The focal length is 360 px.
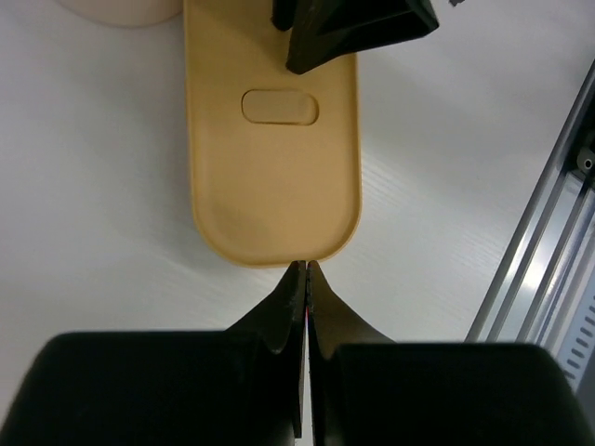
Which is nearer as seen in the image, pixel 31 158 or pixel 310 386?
pixel 310 386

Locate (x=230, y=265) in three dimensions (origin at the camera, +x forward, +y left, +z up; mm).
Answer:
(252, 50, -29)

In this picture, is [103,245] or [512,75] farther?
[512,75]

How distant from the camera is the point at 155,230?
239 millimetres

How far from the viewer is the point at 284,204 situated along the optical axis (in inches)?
8.45

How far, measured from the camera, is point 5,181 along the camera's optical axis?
0.705ft

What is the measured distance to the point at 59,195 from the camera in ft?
0.731

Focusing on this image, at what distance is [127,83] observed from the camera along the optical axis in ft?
0.759

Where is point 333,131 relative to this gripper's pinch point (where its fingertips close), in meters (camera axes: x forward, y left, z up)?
(0.072, -0.018, 0.075)

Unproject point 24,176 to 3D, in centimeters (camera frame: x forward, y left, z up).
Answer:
(21.7, 16.8, 2.9)

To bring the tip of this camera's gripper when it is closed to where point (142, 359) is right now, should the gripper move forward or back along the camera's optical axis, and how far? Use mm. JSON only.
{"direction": "back", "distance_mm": 116}

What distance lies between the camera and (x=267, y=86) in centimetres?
21.1

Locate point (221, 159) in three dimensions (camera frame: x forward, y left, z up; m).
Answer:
(0.205, 0.045, 0.036)

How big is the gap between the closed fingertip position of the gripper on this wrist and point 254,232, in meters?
0.068

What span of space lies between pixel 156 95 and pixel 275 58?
8.4 cm

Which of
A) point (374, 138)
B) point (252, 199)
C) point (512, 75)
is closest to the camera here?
point (252, 199)

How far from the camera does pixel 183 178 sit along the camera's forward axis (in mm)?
243

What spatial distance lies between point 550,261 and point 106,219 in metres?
0.371

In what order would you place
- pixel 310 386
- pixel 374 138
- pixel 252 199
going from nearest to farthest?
pixel 310 386 → pixel 252 199 → pixel 374 138

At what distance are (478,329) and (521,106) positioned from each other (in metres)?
0.200

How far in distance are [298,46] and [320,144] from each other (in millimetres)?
57

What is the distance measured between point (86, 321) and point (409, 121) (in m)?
0.271

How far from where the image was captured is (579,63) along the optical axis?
336mm

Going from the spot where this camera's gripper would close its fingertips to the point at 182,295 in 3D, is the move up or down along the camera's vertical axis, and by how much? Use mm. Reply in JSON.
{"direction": "down", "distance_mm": 29}

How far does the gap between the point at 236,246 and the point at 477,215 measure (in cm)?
21.4

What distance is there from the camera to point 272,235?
21.3 cm

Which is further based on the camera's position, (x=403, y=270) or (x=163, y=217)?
(x=403, y=270)
